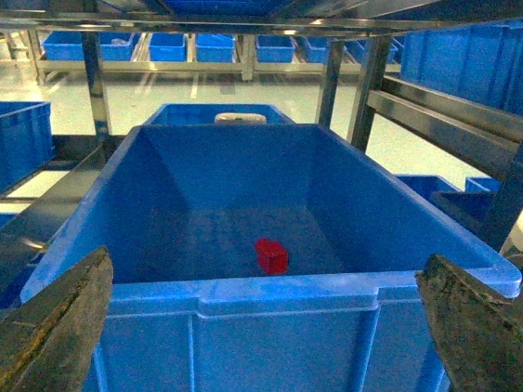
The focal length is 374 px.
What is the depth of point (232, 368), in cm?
27.3
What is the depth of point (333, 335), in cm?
26.7
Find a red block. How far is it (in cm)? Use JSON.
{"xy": [271, 257], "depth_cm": 53.4}
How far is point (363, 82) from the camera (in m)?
1.037
